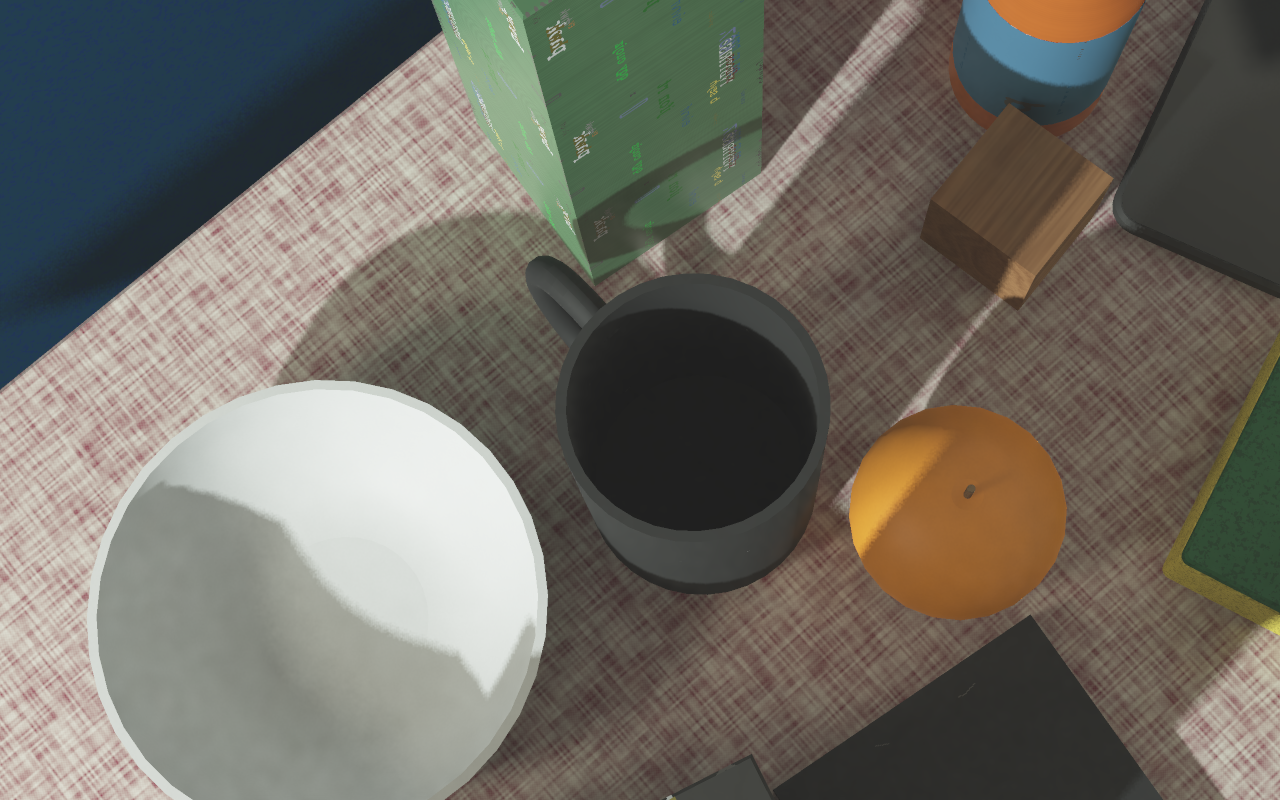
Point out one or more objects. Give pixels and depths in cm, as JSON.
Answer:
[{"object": "bowl", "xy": [317, 601], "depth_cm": 64.4}, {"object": "block", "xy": [1014, 206], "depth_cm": 62.3}]

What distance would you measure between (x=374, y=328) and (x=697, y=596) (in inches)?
5.60

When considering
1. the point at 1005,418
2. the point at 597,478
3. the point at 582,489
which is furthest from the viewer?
the point at 597,478

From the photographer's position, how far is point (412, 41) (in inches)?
53.69

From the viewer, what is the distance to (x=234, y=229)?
67.9 cm

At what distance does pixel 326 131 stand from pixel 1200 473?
1.039 feet

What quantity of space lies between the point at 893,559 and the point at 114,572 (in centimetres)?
24.1

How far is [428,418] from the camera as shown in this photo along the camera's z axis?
0.62 meters

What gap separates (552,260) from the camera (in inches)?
22.67

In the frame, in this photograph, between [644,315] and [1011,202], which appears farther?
[1011,202]

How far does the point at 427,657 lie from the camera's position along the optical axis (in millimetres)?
638

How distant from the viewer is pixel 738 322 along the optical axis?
579mm

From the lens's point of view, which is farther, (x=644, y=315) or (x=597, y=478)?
(x=597, y=478)

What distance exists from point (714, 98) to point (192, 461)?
7.97 inches

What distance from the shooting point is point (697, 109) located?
0.58m

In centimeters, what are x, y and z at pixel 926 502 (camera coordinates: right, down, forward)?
(8.5, 3.0, 58.5)

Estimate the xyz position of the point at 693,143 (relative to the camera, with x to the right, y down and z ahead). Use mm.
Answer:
(16, -78, 602)

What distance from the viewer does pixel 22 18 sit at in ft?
3.36
